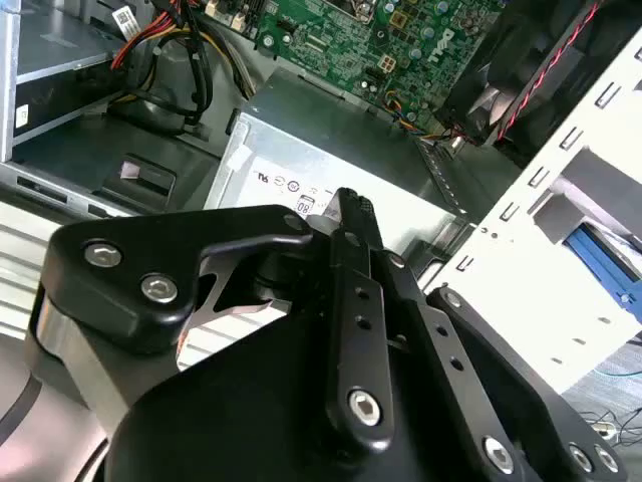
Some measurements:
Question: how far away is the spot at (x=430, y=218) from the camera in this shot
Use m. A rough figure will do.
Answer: Depth: 0.23 metres.

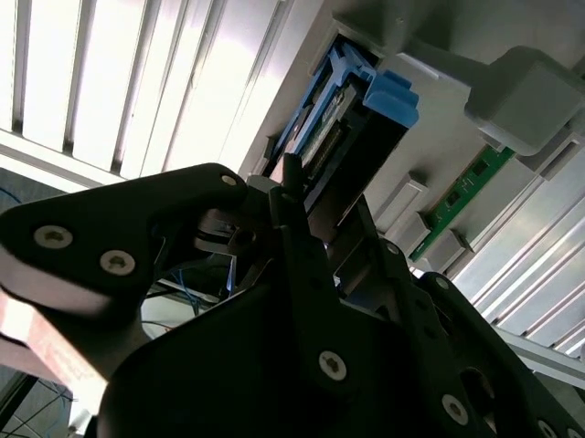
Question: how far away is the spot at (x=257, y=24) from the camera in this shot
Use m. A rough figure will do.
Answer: Depth: 0.24 metres.

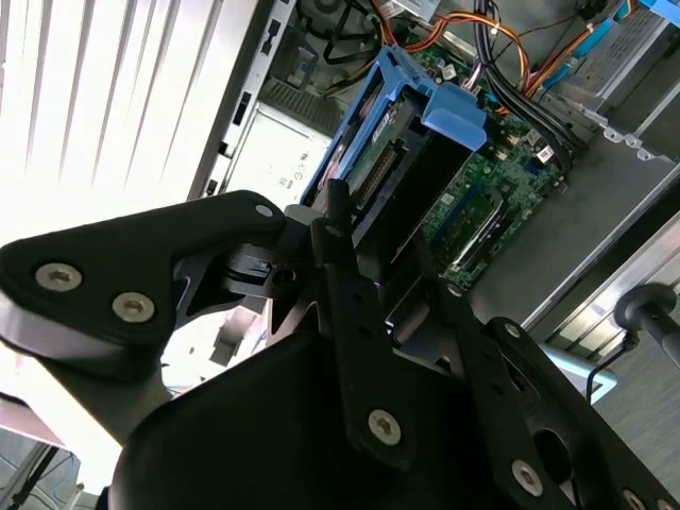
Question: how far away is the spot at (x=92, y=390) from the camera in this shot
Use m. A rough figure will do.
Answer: Depth: 0.07 metres.

